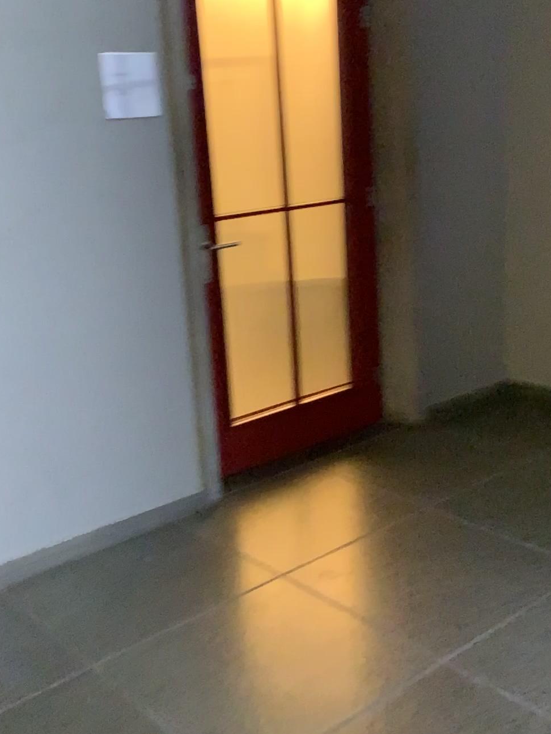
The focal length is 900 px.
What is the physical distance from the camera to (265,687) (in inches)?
94.4

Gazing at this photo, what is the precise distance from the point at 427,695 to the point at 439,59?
2.94 m

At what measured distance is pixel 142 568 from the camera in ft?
10.1

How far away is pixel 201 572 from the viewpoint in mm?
3036

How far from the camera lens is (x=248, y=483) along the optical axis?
3.78 metres

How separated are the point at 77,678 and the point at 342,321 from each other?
220 centimetres

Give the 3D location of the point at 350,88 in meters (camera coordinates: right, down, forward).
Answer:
(0.34, -1.26, 4.00)

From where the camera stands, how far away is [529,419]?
14.1ft

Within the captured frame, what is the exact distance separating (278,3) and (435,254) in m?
1.37

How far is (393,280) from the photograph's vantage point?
416 centimetres

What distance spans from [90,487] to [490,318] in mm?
2353

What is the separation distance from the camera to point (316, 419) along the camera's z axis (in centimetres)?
416

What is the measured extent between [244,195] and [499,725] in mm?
2263

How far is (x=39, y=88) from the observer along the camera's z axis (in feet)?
9.40

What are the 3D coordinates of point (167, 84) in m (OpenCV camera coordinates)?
(-0.38, -1.00, 3.15)

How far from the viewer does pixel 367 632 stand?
2624 mm

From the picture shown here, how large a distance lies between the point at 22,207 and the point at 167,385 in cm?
86

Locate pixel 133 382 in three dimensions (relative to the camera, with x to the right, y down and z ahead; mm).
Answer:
(-516, 53, 3276)
